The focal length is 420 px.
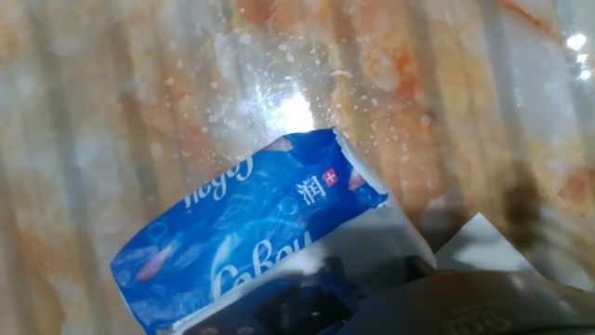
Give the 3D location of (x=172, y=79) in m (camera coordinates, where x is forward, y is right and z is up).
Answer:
(0.260, -0.081, 0.055)

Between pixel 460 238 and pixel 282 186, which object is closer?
pixel 282 186

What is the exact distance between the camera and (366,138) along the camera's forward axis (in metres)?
0.26

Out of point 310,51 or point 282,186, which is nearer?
point 282,186

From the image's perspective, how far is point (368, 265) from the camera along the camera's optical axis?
0.21 m

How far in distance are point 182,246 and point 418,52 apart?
7.08 inches

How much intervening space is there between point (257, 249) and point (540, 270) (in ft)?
0.58

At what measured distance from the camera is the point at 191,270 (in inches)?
8.53

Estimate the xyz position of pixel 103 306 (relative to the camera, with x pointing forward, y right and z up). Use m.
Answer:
(0.259, -0.123, -0.084)

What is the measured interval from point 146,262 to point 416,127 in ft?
0.57

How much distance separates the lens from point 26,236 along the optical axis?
0.26 m

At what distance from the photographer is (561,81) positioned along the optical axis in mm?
261

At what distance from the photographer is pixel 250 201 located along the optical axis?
22.6 cm

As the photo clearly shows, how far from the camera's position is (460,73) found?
0.26 m

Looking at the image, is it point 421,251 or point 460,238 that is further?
point 460,238

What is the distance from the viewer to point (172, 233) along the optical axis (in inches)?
8.70

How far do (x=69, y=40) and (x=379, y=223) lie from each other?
0.22 m

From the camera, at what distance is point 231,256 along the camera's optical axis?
0.22 meters

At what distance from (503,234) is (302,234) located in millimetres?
130

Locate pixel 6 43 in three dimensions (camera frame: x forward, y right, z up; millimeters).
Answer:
(260, -184, 78)

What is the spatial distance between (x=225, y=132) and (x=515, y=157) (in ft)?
0.59
